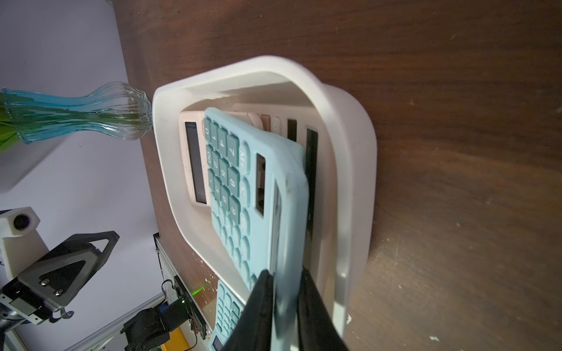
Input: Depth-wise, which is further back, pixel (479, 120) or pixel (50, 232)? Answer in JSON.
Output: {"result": "pixel (50, 232)"}
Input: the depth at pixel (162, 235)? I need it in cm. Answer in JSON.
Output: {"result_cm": 67.2}
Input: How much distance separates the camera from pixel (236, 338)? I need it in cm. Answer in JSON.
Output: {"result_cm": 6.0}
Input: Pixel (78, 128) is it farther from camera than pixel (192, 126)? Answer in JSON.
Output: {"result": true}
